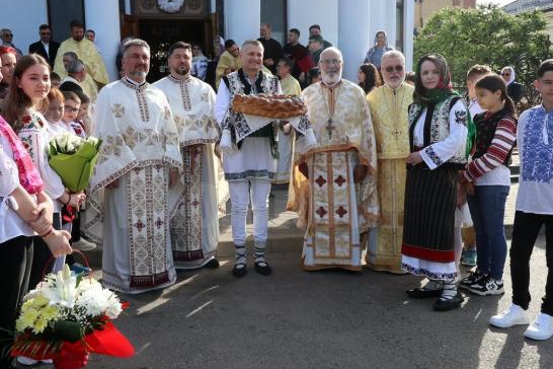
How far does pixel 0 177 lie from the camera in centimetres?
279

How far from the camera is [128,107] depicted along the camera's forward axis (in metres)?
5.36

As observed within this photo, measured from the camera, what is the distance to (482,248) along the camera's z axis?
5.56 metres

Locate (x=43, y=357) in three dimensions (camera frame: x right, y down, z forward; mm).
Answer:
(-1230, 910, 3199)

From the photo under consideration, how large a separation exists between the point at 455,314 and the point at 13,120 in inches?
142

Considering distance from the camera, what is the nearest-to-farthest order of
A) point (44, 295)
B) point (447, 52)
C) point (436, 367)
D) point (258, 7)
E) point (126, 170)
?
point (44, 295) → point (436, 367) → point (126, 170) → point (258, 7) → point (447, 52)

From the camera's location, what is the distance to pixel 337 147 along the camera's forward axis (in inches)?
238

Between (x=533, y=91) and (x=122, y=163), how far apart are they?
61.1ft

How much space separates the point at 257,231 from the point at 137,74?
194cm

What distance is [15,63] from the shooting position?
13.1 ft

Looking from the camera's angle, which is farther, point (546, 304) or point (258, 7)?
point (258, 7)

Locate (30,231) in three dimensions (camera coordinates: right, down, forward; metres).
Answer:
(-1.22, 0.23, 3.03)

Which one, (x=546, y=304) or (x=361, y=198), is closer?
(x=546, y=304)

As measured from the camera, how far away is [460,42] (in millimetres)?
30323

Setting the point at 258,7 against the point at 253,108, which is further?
the point at 258,7

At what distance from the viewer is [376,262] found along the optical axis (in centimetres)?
624

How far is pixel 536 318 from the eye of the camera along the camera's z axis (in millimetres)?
4568

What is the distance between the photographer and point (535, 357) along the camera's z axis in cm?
415

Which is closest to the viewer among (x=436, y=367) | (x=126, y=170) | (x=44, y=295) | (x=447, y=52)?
(x=44, y=295)

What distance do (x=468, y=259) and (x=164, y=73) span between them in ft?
37.9

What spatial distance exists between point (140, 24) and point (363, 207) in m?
11.2

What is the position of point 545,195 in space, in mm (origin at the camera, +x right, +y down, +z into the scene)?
(1892, 75, 4386)

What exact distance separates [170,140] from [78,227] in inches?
63.2
